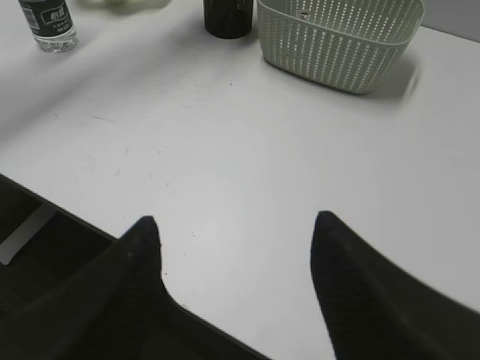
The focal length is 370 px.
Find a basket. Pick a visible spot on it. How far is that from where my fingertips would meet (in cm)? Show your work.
Where the fingertips would meet: pixel (238, 243), depth ≈ 12.1 cm
Basket: pixel (337, 38), depth ≈ 44.7 cm
Forward = object depth − fingertip depth = 44.7 − 12.1 = 32.6 cm
Right of the fingertips ≈ 11.8 cm
Down from the fingertips ≈ -18.0 cm
Distance = √(forward² + right² + down²) = √(32.6² + 11.8² + (-18.0)²) = 39.1 cm
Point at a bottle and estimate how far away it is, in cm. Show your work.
Pixel: (46, 23)
Edge pixels: (30, 30), (70, 15)
Size in pixels = √((70 − 30)² + (30 − 15)²) = 43 px
Physical size ≈ 5.8 cm
Distance = focal length × physical size / size in pixels = 370 × 5.8 / 43 = 49.9 cm
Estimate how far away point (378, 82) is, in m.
0.488
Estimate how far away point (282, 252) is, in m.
0.363
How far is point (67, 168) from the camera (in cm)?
41.9
